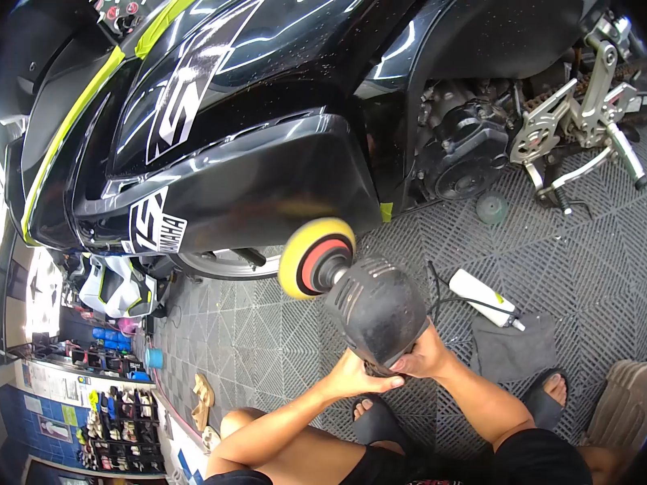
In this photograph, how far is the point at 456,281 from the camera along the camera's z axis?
530 mm

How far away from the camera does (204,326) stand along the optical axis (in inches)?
57.99

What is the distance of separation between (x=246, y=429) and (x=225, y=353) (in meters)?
1.05

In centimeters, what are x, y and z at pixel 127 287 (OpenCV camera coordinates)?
(-171.6, 39.5, 166.5)

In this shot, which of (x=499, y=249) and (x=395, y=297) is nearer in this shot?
(x=395, y=297)

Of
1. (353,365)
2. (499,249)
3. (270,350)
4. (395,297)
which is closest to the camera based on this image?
(395,297)

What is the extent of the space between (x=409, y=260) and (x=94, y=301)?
2688 mm

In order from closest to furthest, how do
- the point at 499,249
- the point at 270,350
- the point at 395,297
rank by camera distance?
1. the point at 395,297
2. the point at 499,249
3. the point at 270,350

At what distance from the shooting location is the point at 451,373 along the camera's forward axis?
264 mm

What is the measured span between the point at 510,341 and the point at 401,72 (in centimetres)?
56.0

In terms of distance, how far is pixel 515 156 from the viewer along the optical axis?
0.26m

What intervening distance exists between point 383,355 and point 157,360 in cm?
317.7

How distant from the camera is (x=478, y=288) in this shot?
48.3 centimetres

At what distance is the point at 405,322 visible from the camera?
186mm

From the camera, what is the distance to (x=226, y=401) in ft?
3.67

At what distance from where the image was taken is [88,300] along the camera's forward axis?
1601 millimetres

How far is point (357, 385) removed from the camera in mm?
298

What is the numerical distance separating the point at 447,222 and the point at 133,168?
0.69 metres

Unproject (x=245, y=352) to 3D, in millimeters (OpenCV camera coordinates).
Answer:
(-374, 536, 1085)

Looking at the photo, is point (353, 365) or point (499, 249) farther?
point (499, 249)

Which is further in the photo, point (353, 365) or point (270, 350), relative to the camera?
point (270, 350)

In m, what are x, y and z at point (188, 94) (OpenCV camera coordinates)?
(-0.101, -0.112, 0.144)

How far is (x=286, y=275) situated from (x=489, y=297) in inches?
18.22
